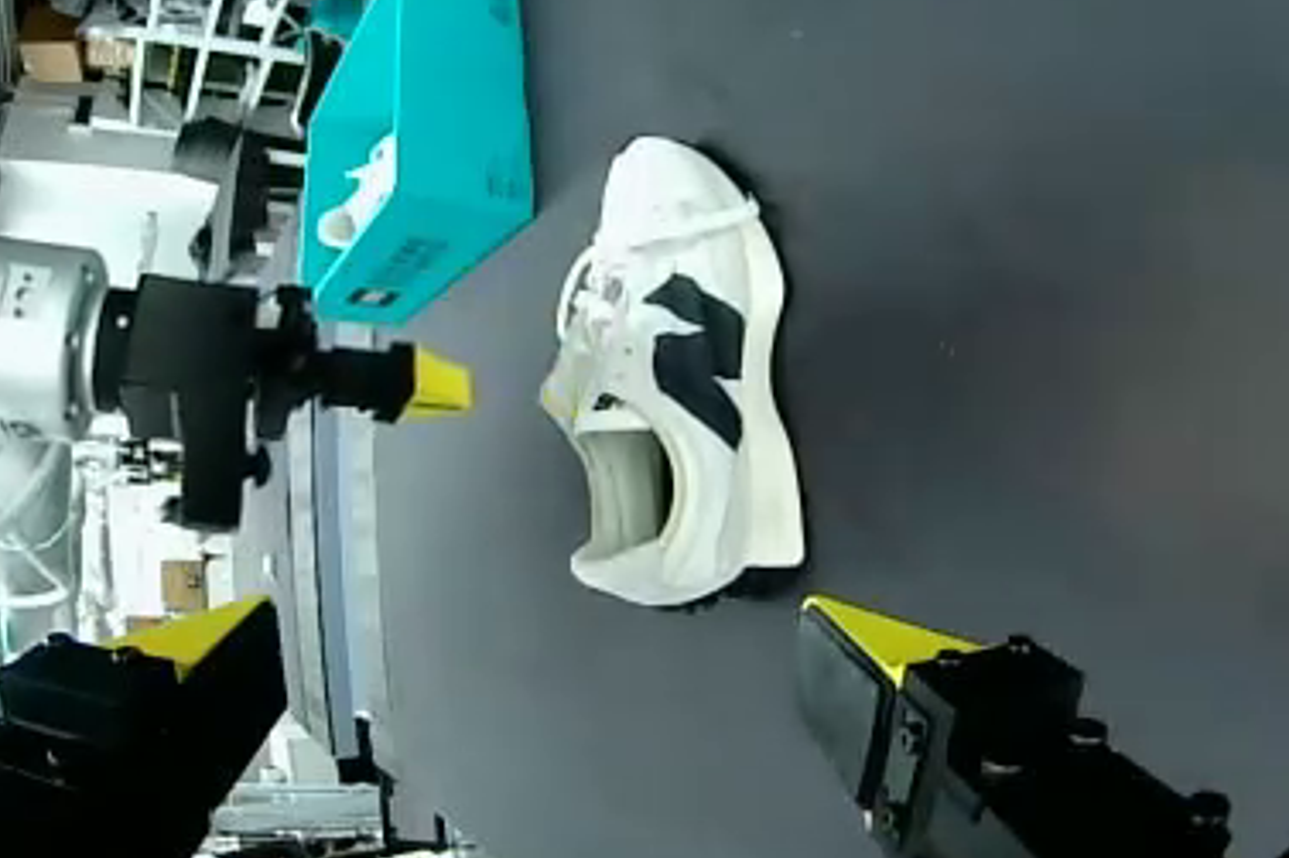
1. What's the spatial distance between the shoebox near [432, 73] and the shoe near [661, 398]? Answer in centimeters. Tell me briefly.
They're about 42.6 cm apart.
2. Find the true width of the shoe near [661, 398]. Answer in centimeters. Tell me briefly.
Approximately 12.8 cm.
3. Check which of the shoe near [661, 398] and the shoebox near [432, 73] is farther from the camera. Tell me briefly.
The shoebox is deeper.
